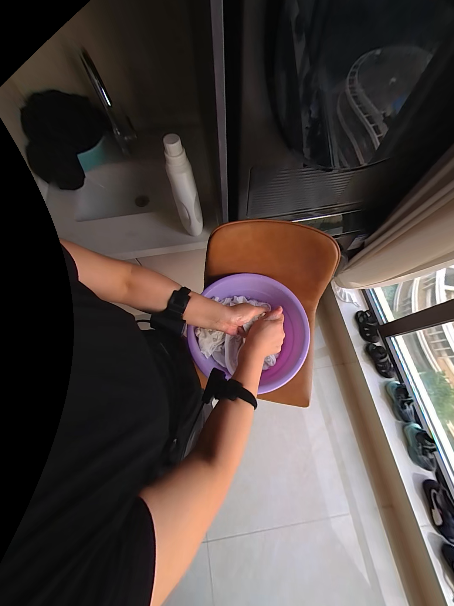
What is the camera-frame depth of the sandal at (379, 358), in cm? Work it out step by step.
Edges: (370, 343), (391, 378)
Actual span parallel to the image plane ≈ 22.9 cm
Apparent span = sqrt((391 - 370)^2 + (378 - 343)^2) = 41 px
Focal length ≈ 210 px
Depth = focal length * actual span / apparent span = 210 * 22.9 / 41 = 117.3 cm
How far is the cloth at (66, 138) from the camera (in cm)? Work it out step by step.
Edges: (65, 92), (65, 190)
Actual span parallel to the image plane ≈ 36.1 cm
Apparent span = 190 - 92 = 98 px
Depth = focal length * actual span / apparent span = 210 * 36.1 / 98 = 77.4 cm
